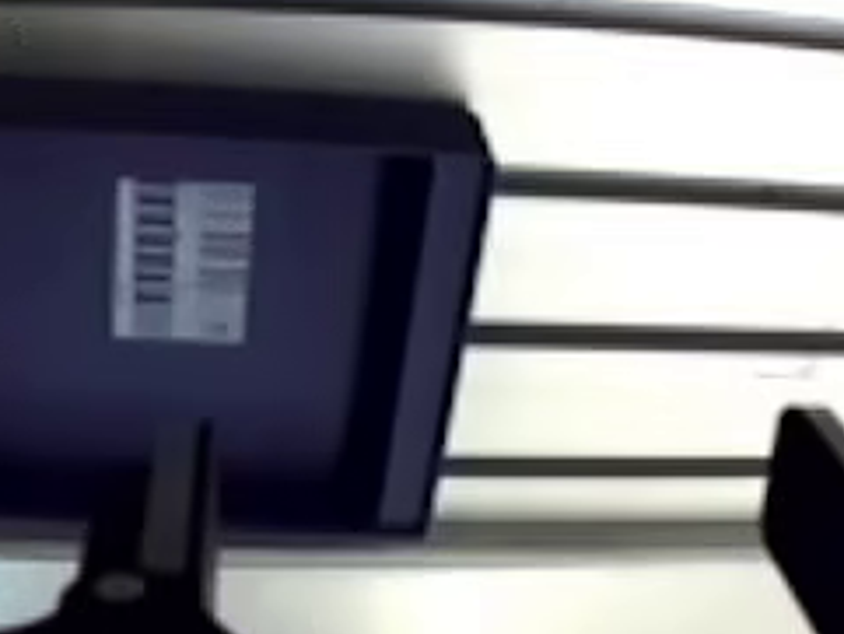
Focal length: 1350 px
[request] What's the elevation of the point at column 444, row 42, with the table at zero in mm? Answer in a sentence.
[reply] It's 0mm up.
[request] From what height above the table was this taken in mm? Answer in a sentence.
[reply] It's 315mm up.
